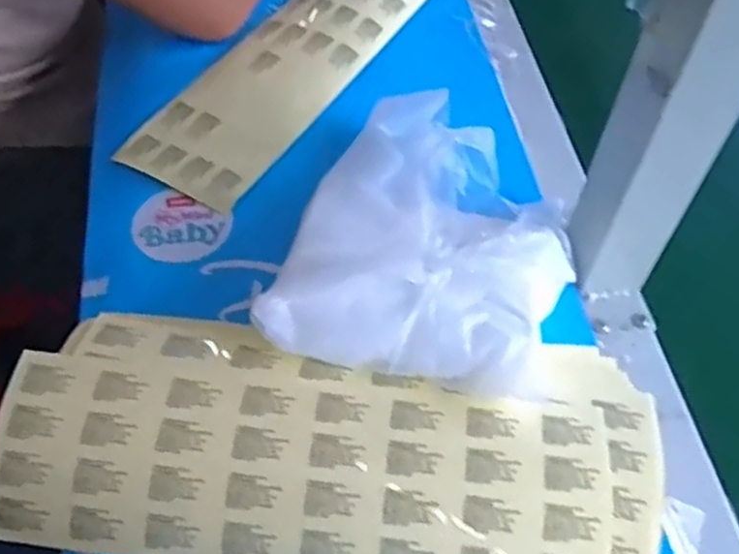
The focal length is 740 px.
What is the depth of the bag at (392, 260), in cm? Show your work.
Opposite edges: (446, 91), (299, 356)
Real size: about 17.5 cm
Size in pixels = sqrt((446 - 299)^2 + (356 - 91)^2) = 303 px
Depth = focal length * real size / size in pixels = 740 * 17.5 / 303 = 42.7 cm
